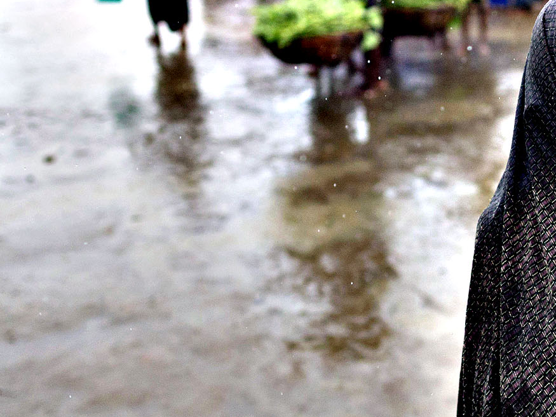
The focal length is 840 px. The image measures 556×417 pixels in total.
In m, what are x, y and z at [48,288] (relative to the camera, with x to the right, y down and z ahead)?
(-1.10, 0.38, 4.26)

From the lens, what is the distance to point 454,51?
907 cm

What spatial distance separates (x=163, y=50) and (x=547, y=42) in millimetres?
8868

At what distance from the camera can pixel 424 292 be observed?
3931 mm

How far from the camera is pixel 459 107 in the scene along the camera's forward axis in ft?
22.6

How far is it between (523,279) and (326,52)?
527cm

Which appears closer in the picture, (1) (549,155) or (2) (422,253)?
(1) (549,155)

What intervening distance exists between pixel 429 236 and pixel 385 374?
1.34 meters

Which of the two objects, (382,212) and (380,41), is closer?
(382,212)

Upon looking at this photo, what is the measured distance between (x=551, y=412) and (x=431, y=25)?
6431 millimetres

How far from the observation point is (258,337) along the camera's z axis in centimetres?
368

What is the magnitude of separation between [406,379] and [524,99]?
2.12 m

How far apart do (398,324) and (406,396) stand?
56 centimetres

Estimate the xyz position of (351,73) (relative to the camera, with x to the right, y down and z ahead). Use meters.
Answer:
(0.70, -1.28, 7.95)

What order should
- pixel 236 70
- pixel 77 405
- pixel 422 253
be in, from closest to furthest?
pixel 77 405 → pixel 422 253 → pixel 236 70

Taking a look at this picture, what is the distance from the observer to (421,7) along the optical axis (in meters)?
7.21

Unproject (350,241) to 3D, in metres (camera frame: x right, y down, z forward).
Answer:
(0.39, 0.17, 4.52)

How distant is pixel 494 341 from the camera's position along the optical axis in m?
1.38

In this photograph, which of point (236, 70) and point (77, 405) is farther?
point (236, 70)

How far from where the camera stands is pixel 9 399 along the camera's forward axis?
338 cm

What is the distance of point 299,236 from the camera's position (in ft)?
15.2

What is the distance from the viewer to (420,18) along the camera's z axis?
287 inches

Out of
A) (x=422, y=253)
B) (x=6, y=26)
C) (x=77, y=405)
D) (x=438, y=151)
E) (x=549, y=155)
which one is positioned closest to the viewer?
(x=549, y=155)
